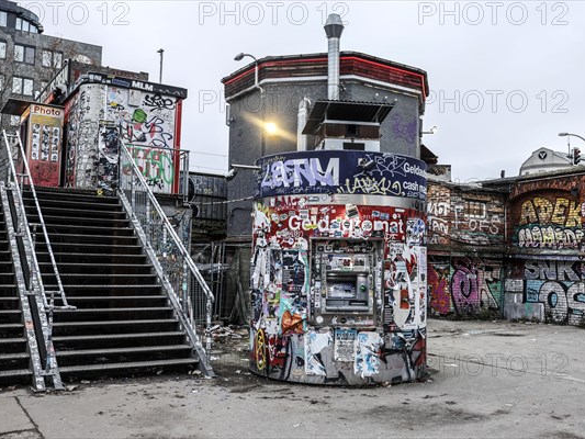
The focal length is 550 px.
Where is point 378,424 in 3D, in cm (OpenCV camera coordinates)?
(99, 238, 632)

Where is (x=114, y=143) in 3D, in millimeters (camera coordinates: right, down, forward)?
(-4574, -1965, 14198)

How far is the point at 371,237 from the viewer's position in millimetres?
8479

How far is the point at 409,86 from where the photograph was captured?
19618mm

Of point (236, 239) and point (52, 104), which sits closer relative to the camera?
point (52, 104)

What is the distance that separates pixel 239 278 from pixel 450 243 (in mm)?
8667

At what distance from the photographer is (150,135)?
14.5m

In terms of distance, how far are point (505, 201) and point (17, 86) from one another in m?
44.1

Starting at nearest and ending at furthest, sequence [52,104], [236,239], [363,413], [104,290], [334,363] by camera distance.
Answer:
[363,413] → [334,363] → [104,290] → [52,104] → [236,239]

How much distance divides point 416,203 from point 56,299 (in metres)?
6.02

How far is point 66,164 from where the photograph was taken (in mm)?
15311

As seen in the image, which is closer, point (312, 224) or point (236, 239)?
point (312, 224)

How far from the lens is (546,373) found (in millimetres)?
9639

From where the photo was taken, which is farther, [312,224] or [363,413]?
[312,224]

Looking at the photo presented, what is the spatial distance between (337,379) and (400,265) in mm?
2017

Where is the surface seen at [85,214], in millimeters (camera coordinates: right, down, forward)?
(-4220, -101, 11243)

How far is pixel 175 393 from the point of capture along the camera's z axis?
729 cm

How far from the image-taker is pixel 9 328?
796cm

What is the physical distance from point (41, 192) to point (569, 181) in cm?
1678

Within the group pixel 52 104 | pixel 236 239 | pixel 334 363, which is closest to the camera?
pixel 334 363

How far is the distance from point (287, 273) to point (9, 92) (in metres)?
46.0

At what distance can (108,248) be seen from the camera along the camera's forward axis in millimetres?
10396

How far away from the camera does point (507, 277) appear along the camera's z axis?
2097cm
